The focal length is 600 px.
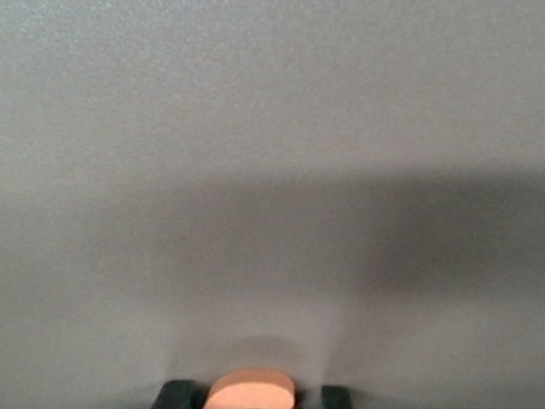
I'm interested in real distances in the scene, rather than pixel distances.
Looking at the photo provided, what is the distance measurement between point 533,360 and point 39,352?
0.127 m

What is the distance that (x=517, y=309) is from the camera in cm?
14.7

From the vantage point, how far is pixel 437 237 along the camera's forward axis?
0.475 ft

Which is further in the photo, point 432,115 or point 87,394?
point 87,394

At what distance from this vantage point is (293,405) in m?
0.146

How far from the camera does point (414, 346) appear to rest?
0.151 m

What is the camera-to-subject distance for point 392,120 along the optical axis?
0.140m

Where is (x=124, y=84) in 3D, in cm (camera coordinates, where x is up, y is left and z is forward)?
(2.8, 3.5, 14.3)

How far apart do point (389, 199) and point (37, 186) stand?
0.283 ft

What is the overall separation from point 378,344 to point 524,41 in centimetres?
8.1

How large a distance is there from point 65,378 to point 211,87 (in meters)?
0.085

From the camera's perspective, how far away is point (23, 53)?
0.144 metres

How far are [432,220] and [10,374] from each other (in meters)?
0.117

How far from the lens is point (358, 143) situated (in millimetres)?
142

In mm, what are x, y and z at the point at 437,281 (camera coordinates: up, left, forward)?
(-19, -41, 147)

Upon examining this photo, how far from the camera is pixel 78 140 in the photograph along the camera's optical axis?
5.78 inches

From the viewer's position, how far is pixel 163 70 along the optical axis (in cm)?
14.2

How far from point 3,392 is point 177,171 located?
77mm

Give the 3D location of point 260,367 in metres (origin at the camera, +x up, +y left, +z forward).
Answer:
(-0.042, 0.003, 0.155)

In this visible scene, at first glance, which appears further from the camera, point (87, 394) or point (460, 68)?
point (87, 394)
